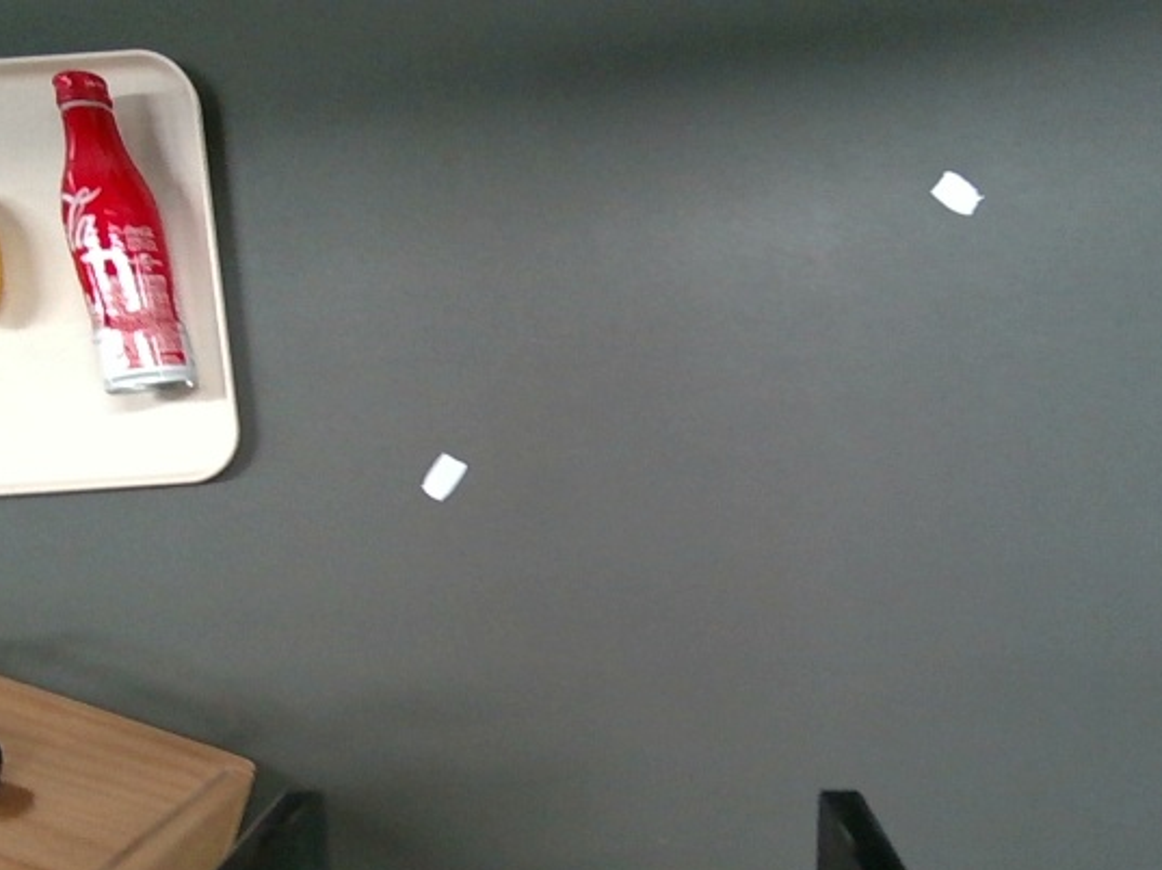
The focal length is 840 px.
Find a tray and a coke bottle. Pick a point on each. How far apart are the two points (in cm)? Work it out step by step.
Tray: at (1, 423), depth: about 54.5 cm
Coke bottle: at (117, 236), depth: about 49.6 cm
Gap in the image plane: about 15.1 cm
Depth gap = 54.5 - 49.6 = 4.9 cm
Distance = sqrt(gap in the image plane^2 + depth gap^2) = sqrt(15.1^2 + 4.9^2) = 15.9 cm
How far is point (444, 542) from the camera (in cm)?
55.2
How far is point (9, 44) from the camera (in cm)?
52.2
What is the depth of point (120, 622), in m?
0.56
